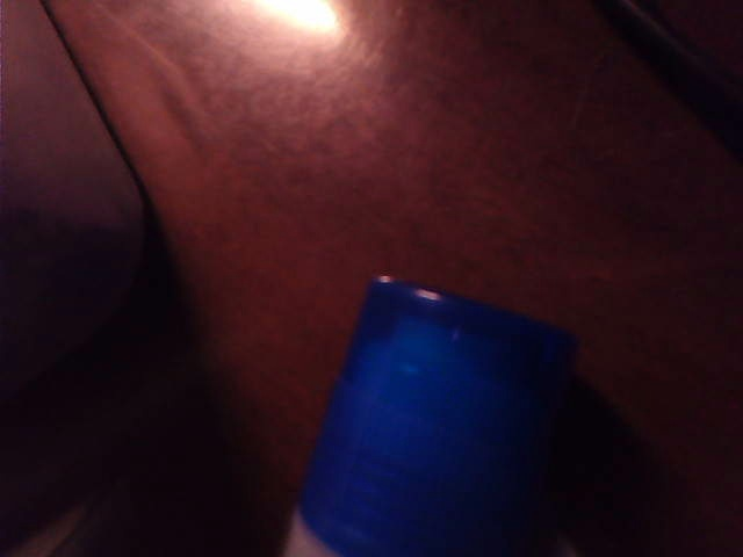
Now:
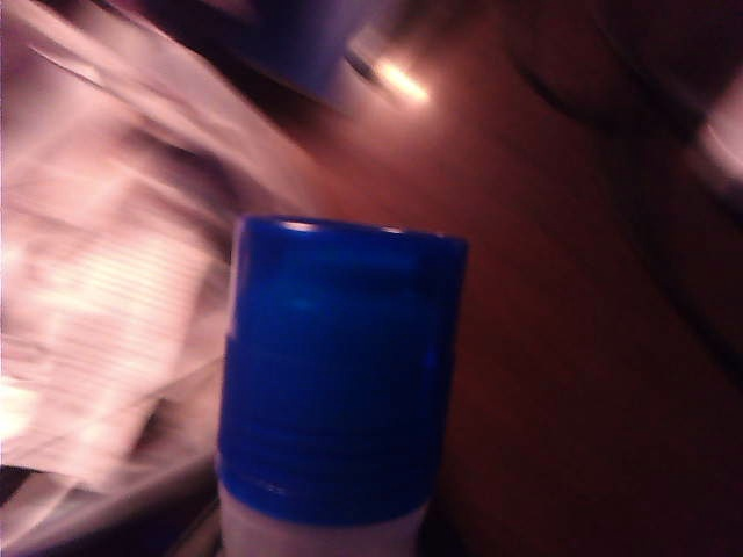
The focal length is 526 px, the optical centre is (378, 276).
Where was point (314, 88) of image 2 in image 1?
out of view
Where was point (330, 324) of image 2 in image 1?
moved
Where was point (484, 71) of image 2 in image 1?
out of view
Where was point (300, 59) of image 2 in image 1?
out of view
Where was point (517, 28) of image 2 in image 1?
out of view
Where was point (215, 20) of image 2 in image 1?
out of view
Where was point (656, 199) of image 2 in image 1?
out of view
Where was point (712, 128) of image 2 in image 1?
out of view
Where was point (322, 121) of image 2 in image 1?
out of view
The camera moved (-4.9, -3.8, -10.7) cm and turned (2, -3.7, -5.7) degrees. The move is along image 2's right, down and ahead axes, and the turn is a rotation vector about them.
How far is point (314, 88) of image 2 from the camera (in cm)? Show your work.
Match in image 1: out of view, so can't triangulate
Depth by eye: about 26.9 cm
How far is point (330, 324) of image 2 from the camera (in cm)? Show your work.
Match in image 1: it moved, so can't triangulate
Depth by eye: about 7.3 cm
